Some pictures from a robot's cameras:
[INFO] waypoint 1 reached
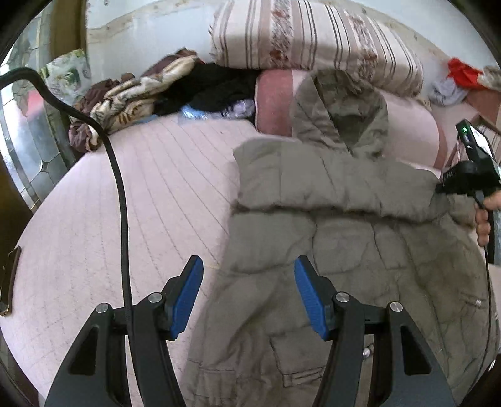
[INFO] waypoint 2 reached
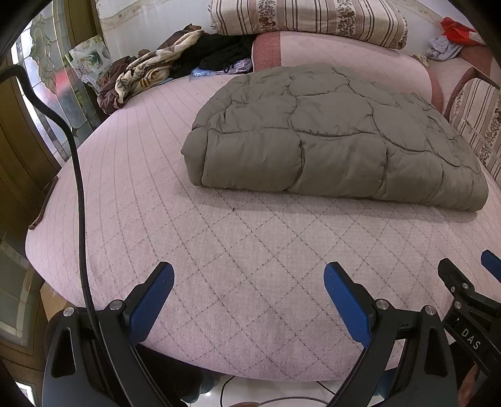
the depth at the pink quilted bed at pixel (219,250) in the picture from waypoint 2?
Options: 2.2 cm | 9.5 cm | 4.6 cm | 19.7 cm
19.7 cm
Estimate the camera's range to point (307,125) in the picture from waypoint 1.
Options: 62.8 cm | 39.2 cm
39.2 cm
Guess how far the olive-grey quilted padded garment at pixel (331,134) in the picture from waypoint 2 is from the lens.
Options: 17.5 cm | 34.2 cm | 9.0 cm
17.5 cm
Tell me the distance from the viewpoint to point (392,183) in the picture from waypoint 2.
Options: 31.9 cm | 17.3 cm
17.3 cm
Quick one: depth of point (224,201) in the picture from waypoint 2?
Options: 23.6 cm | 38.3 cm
23.6 cm
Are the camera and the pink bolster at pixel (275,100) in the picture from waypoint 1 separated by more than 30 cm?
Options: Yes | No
Yes
